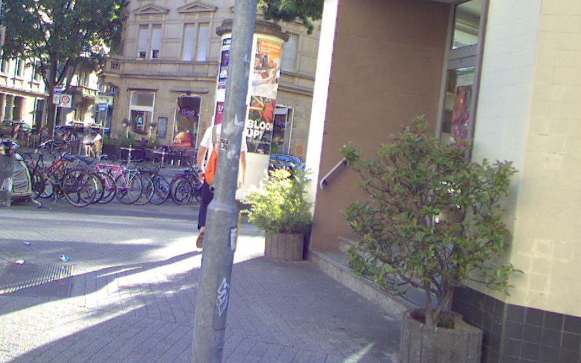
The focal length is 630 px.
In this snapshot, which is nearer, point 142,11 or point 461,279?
point 461,279

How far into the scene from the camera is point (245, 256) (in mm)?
7773

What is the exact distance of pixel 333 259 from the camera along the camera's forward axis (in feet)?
23.7

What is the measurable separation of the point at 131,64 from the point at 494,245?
34.1 metres

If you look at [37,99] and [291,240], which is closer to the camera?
[291,240]

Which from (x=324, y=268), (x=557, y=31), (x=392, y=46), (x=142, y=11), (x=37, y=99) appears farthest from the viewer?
(x=37, y=99)

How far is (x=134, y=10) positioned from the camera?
36166mm

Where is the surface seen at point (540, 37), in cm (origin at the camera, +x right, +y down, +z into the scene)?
(151, -87, 425)

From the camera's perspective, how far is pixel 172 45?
3463 centimetres

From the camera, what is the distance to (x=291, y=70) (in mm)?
34963

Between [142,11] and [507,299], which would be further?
[142,11]

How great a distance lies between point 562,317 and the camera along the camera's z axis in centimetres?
427

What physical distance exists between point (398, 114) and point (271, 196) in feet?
27.0

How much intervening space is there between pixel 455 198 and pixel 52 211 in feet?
26.5

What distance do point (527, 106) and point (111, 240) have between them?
5.39 metres

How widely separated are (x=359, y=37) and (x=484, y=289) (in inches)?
149

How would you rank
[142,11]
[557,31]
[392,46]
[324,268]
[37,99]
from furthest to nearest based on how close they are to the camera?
[37,99] → [142,11] → [392,46] → [324,268] → [557,31]

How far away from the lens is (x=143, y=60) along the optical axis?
35.7 meters

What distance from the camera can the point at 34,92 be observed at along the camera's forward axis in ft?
177

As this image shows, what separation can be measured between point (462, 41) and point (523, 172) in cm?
381

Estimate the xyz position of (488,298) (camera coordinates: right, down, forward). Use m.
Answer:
(1.24, 0.72, 4.48)

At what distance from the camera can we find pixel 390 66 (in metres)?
7.69

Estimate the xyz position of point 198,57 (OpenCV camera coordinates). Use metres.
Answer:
(-5.05, -6.54, 33.91)
